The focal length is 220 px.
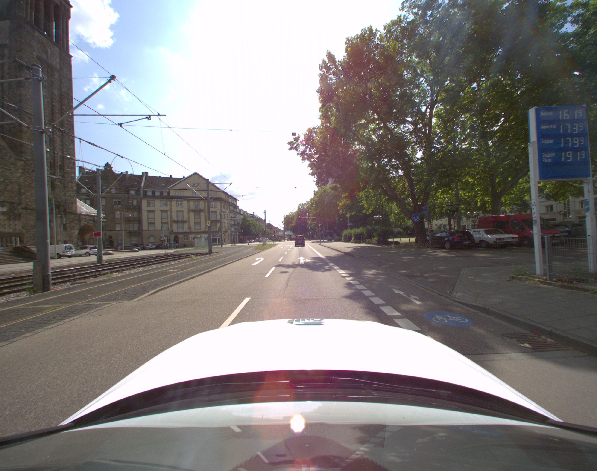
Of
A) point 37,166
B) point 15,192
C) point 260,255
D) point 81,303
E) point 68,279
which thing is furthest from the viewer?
point 15,192

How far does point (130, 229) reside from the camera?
215 feet

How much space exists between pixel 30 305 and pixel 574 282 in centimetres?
1274

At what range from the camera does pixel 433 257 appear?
462 inches

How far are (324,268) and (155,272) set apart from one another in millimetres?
8031

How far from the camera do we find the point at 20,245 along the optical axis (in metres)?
26.3

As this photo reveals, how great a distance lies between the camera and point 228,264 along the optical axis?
1289cm

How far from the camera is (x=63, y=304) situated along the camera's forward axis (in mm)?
5409

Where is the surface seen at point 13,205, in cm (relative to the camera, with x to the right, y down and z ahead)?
(-3326, -330, 2569)

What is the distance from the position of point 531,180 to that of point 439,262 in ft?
15.8

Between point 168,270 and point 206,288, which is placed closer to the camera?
point 206,288

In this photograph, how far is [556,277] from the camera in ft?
17.3

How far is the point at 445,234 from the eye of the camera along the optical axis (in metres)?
17.0

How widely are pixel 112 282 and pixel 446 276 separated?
1171 centimetres

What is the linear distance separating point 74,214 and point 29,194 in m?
6.24

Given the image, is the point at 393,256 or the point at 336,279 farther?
the point at 393,256

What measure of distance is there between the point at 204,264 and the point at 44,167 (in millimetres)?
7645

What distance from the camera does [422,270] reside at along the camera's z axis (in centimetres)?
852

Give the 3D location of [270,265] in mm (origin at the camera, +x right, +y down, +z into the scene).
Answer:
(-1701, 1667, 11883)

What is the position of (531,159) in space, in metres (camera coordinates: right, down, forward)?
(5.87, -1.90, 5.74)

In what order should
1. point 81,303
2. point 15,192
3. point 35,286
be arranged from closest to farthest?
1. point 81,303
2. point 35,286
3. point 15,192

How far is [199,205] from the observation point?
242ft

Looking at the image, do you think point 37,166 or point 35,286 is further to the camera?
point 35,286
